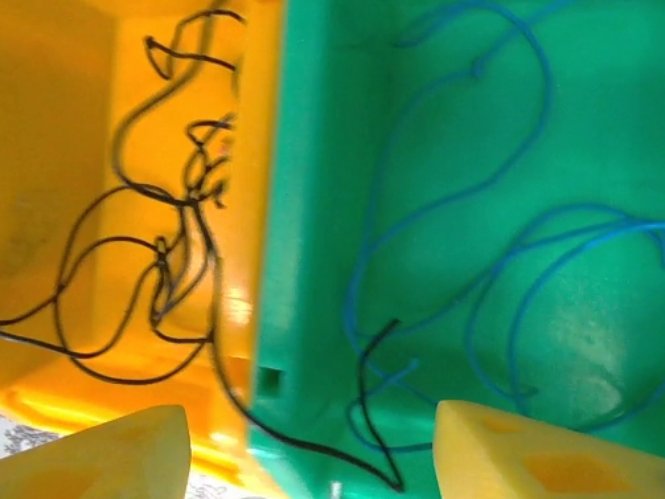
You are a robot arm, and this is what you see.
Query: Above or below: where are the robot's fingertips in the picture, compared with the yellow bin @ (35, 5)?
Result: below
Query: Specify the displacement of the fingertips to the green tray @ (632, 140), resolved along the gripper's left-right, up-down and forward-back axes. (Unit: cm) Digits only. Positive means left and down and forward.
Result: -10.0, -3.0, 8.4
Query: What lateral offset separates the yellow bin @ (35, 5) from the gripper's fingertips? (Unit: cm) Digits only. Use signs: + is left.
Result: 9.5
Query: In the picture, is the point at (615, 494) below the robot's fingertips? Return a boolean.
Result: true
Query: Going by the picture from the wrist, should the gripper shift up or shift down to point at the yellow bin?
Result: up
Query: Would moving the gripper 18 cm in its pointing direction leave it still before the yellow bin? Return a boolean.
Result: false
